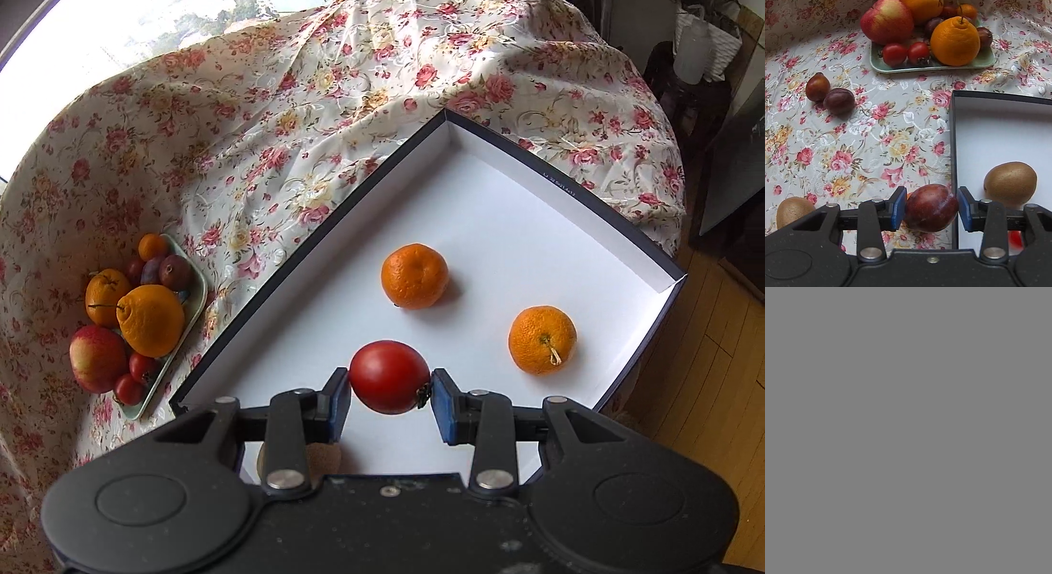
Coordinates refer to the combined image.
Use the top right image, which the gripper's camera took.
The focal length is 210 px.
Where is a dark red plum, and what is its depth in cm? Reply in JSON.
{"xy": [932, 206], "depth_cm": 13.5}
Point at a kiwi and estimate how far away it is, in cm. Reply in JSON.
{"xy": [793, 211], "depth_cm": 17.0}
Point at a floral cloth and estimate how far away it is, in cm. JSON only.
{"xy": [876, 142], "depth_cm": 24.2}
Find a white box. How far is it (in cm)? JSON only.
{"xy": [1030, 128], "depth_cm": 26.3}
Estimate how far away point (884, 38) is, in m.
0.255
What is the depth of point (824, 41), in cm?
29.5
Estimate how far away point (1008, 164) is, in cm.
20.7
